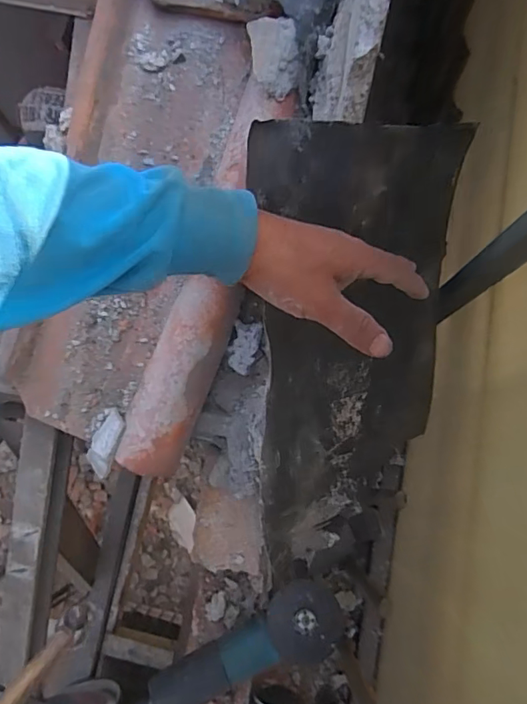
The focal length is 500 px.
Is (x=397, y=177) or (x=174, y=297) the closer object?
(x=397, y=177)

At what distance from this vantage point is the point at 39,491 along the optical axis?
0.62 metres

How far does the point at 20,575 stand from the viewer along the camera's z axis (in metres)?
0.63

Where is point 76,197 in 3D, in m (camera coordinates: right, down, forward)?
(-0.098, -0.081, 0.263)

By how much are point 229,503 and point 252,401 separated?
144 millimetres

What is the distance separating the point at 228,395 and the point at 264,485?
10.8cm

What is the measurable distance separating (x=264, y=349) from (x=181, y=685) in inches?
19.15

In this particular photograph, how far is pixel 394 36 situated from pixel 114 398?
89.2cm

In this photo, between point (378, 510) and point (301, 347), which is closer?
point (301, 347)

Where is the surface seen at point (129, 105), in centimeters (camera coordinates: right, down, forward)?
(-13.4, -24.8, 50.2)

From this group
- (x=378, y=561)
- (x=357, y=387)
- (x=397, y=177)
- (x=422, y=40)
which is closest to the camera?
(x=397, y=177)

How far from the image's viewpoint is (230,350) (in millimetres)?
534

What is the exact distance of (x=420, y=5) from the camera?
3.300 ft

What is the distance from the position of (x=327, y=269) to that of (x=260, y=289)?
1.77 inches

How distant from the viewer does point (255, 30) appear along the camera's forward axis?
44.9 cm

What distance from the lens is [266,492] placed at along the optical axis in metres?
0.51

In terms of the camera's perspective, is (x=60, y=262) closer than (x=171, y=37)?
Yes

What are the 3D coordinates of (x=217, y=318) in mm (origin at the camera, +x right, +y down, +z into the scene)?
(-47, -34, 506)

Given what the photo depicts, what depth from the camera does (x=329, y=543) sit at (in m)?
0.64

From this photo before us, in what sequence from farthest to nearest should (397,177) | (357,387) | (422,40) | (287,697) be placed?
(422,40), (287,697), (357,387), (397,177)

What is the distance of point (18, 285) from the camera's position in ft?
0.94

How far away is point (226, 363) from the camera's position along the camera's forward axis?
54.3cm

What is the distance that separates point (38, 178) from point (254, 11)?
321 millimetres
